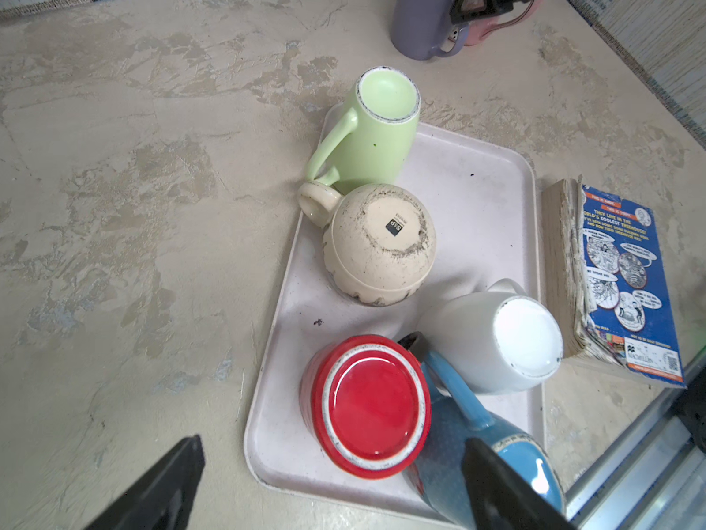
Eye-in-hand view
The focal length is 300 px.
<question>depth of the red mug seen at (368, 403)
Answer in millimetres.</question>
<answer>198 millimetres</answer>
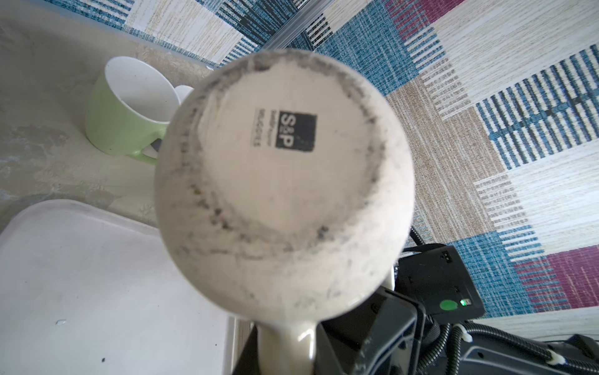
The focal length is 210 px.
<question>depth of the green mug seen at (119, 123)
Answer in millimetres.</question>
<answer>237 millimetres</answer>
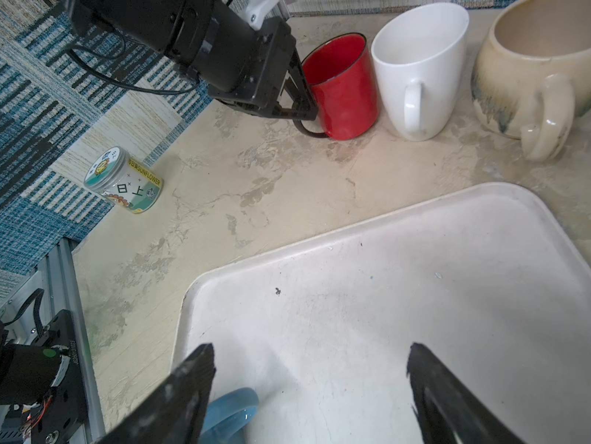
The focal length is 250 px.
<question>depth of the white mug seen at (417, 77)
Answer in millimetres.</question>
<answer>208 millimetres</answer>
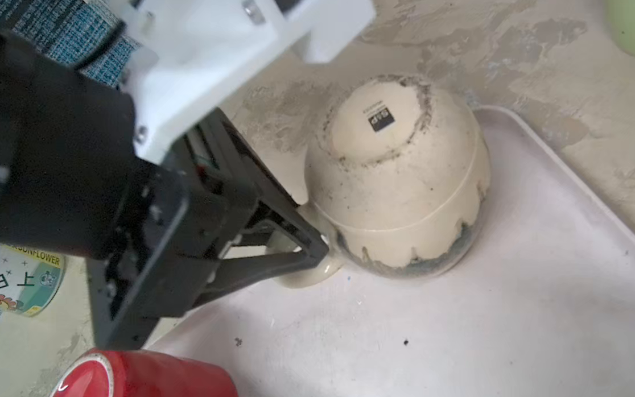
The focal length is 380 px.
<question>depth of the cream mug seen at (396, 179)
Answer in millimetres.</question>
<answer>171 millimetres</answer>
